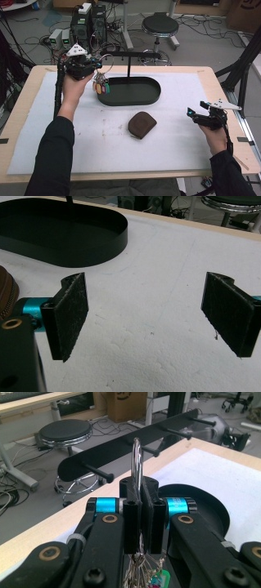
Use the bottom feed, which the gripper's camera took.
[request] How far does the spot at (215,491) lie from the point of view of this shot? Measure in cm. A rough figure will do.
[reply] 42 centimeters
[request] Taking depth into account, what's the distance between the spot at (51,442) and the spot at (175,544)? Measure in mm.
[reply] 1015 millimeters
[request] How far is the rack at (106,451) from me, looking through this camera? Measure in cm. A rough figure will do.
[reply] 19 centimeters
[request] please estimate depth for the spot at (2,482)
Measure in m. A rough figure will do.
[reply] 1.45 meters
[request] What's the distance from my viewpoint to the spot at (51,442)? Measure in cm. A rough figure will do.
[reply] 94 centimeters
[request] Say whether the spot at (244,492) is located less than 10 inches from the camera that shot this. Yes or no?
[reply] no
